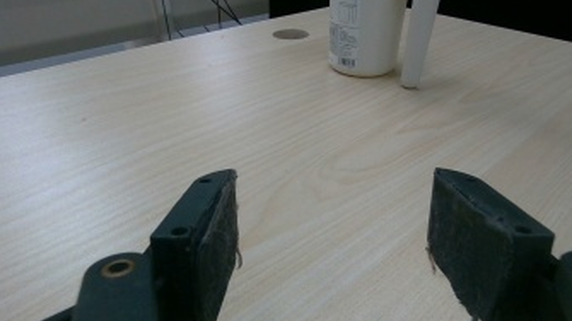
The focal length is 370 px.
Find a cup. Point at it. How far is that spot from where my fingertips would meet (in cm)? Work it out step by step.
Where the fingertips would meet: at (337, 193), depth ≈ 11.4 cm
Cup: at (371, 16), depth ≈ 33.2 cm
Forward = object depth − fingertip depth = 33.2 − 11.4 = 21.8 cm
Right of the fingertips ≈ 4.9 cm
Down from the fingertips ≈ -14.5 cm
Total distance = √(forward² + right² + down²) = √(21.8² + 4.9² + (-14.5)²) = 26.6 cm
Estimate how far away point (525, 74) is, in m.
0.389
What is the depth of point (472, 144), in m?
0.274
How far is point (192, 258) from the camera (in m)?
0.069
